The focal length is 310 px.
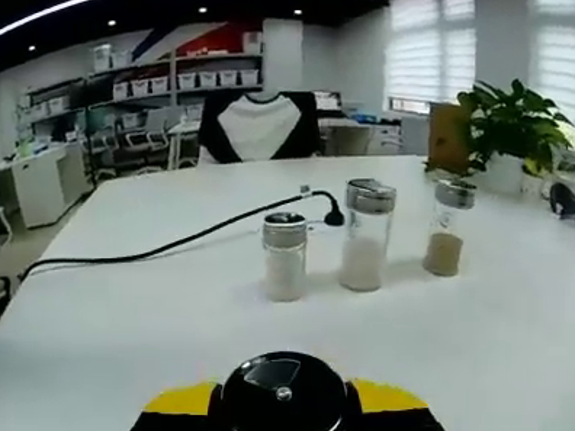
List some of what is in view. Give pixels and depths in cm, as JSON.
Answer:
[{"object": "glossy white table", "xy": [510, 340], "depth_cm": 24.5}]

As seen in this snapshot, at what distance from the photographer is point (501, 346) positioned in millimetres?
239

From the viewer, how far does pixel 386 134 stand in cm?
299.3

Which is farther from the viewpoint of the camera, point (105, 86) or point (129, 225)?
point (105, 86)

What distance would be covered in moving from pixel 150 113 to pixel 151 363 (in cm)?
452.8

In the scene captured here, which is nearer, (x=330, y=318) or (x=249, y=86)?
(x=330, y=318)

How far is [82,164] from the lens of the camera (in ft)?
10.775

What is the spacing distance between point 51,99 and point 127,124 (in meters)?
1.569

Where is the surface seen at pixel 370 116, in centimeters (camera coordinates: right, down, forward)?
(97.6, -118.3, 340.0)

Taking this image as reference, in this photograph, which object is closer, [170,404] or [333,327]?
[170,404]

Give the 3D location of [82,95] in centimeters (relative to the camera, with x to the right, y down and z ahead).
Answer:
(-231.8, -145.2, 272.4)

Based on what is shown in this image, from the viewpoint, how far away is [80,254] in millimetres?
425

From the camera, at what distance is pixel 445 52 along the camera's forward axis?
2.722 meters

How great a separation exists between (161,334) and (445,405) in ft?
0.893

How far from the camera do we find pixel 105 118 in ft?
9.707

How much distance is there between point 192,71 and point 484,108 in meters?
4.652

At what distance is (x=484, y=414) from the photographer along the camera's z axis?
17.0 cm

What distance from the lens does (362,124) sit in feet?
10.457
